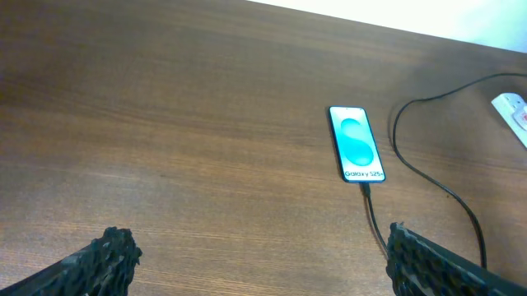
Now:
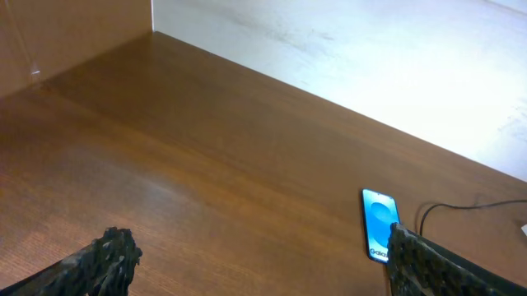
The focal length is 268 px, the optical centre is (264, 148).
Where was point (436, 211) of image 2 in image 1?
[408, 110]
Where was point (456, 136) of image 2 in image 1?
[424, 14]
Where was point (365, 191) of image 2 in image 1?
[332, 109]
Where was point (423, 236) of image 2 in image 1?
[396, 141]
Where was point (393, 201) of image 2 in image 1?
[363, 111]
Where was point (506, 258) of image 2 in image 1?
[475, 138]
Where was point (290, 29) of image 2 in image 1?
out of view
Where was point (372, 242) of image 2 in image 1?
[346, 164]
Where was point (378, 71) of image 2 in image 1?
out of view
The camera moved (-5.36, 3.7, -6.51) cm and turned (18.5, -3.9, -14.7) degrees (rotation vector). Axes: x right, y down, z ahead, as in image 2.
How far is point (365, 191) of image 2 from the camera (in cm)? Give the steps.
Same point in image 1: (332, 109)
Lens distortion: small
Without the rotation = (332, 109) rotated by (-18.5, 3.9, 14.7) degrees = (350, 217)
Parallax in y = 217 - 191 = 26 px
Pixels from centre = 217 - 148 = 69 px
Depth = (focal length * move down - pixels from centre * move ahead) / parallax = (268 * 3.7 - 69 * (-6.51)) / 26 = (991.6 - (-449.19)) / 26 = 1440.79 / 26 = 55.4 cm
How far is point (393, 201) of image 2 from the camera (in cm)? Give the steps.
Same point in image 1: (363, 111)
Lens distortion: small
Without the rotation = (363, 111) rotated by (-18.5, 3.9, 14.7) degrees = (382, 228)
Parallax in y = 228 - 201 = 27 px
Pixels from centre = 228 - 148 = 80 px
Depth = (focal length * move down - pixels from centre * move ahead) / parallax = (268 * 3.7 - 80 * (-6.51)) / 27 = (991.6 - (-520.8)) / 27 = 1512.4 / 27 = 56.0 cm
